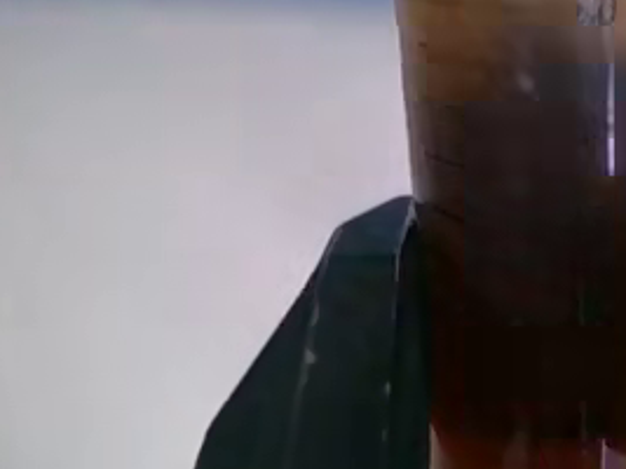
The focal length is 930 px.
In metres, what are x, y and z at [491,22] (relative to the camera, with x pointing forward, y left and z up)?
(0.069, -0.014, 0.016)

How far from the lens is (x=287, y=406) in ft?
0.218

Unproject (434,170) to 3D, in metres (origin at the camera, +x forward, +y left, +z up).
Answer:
(0.079, -0.011, 0.006)

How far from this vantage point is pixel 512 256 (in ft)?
0.252

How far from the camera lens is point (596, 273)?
76 millimetres

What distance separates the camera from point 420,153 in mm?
81

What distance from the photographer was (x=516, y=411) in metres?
0.083

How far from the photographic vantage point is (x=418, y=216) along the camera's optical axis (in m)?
0.085

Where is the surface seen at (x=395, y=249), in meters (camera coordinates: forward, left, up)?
(0.078, -0.007, -0.001)

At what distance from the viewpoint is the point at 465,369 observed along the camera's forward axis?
0.085 m

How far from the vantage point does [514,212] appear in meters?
0.075

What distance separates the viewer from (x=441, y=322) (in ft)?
0.280
